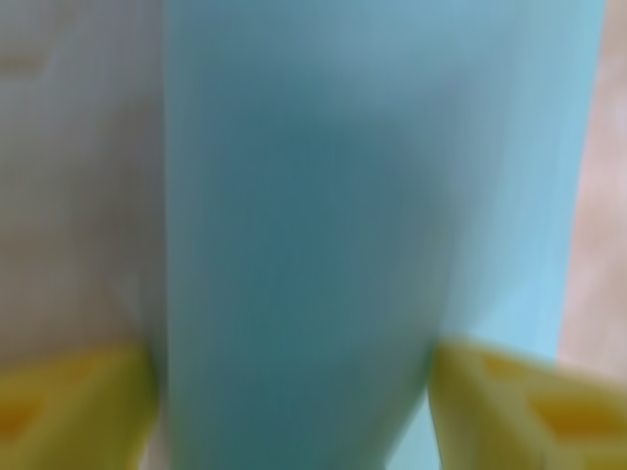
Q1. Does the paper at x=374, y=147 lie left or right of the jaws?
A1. right

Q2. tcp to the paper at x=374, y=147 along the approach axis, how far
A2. 0.013 m

